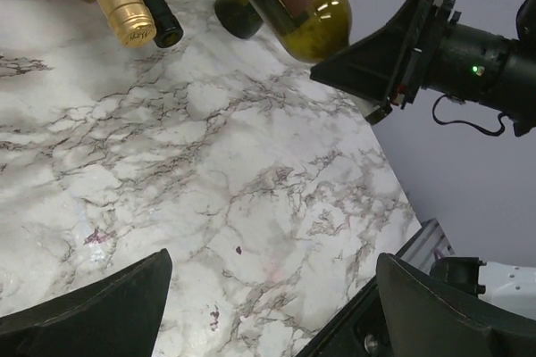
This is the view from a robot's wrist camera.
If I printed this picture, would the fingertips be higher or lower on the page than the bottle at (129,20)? lower
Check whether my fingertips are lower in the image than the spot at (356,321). no
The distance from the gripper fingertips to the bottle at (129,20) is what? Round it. ~8 in
